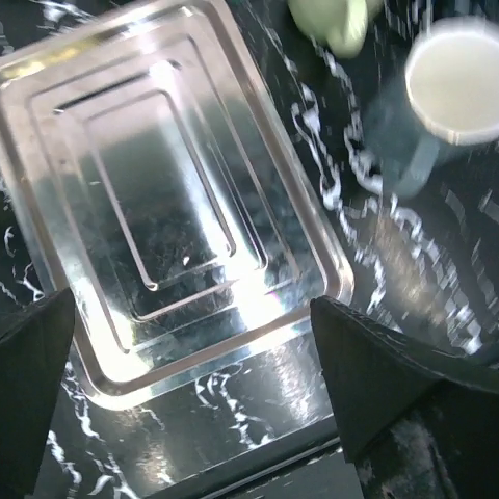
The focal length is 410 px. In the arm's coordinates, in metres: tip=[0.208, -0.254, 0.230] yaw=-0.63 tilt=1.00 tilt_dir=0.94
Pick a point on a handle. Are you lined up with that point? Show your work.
Handle: pixel (347, 38)
Spot straight below the gripper: (195, 307)
Error right in the picture ≈ 0.121 m
Error up in the picture ≈ 0.216 m
Picture right, in the arm's axes = (cos(yaw), sin(yaw)) = (cos(-0.63), sin(-0.63)) = (0.808, -0.589)
Picture up, in the arm's axes = (-sin(yaw), cos(yaw)) = (0.589, 0.808)
Move = error right × picture right + error up × picture up = 0.121 × (0.808, -0.589) + 0.216 × (0.589, 0.808) = (0.225, 0.103) m
Target = tip + move = (0.208, -0.254) + (0.225, 0.103) = (0.433, -0.151) m
Length of the move = √(0.225² + 0.103²) = 0.247 m
Lined up (within 0.02 m)? 0.247 ≥ 0.02, so no
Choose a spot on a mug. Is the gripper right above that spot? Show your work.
Mug: pixel (455, 99)
Spot straight below the gripper: (195, 307)
Error right in the picture ≈ 0.179 m
Error up in the picture ≈ 0.144 m
Picture right, in the arm's axes = (cos(yaw), sin(yaw)) = (cos(-0.63), sin(-0.63)) = (0.808, -0.589)
Picture up, in the arm's axes = (-sin(yaw), cos(yaw)) = (0.589, 0.808)
Move = error right × picture right + error up × picture up = 0.179 × (0.808, -0.589) + 0.144 × (0.589, 0.808) = (0.229, 0.011) m
Target = tip + move = (0.208, -0.254) + (0.229, 0.011) = (0.437, -0.243) m
Length of the move = √(0.229² + 0.011²) = 0.229 m
Lined up (within 0.02 m)? 0.229 ≥ 0.02, so no
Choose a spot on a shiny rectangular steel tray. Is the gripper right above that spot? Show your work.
Shiny rectangular steel tray: pixel (164, 202)
Spot straight below the gripper: (195, 307)
Error right in the picture ≈ -0.029 m
Error up in the picture ≈ 0.098 m
Picture right, in the arm's axes = (cos(yaw), sin(yaw)) = (cos(-0.63), sin(-0.63)) = (0.808, -0.589)
Picture up, in the arm's axes = (-sin(yaw), cos(yaw)) = (0.589, 0.808)
Move = error right × picture right + error up × picture up = -0.029 × (0.808, -0.589) + 0.098 × (0.589, 0.808) = (0.034, 0.096) m
Target = tip + move = (0.208, -0.254) + (0.034, 0.096) = (0.242, -0.158) m
Length of the move = √(0.034² + 0.096²) = 0.102 m
Lined up (within 0.02 m)? 0.102 ≥ 0.02, so no
